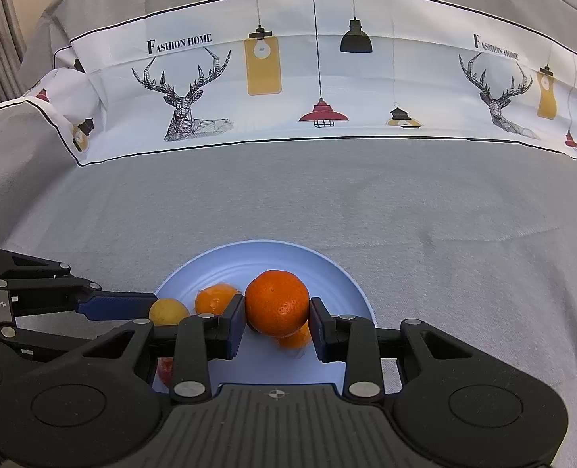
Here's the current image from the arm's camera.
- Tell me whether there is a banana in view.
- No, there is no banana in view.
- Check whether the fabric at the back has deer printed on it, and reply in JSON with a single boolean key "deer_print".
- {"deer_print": true}
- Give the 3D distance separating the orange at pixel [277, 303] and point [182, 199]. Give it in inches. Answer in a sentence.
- Point [182, 199] lies at a distance from the orange at pixel [277, 303] of about 10.7 in.
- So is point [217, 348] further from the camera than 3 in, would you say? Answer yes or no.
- yes
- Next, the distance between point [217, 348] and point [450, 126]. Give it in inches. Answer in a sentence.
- The real-world distance between point [217, 348] and point [450, 126] is approximately 20.0 in.
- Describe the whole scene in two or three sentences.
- A black gripper reaches over a pale blue plate holding several round, fruit-like items, with a bright orange one between its fingers. The plate rests on a grey cloth. Along the back is a white fabric band printed with antlered deer, hanging lamps and the word "Fashion".
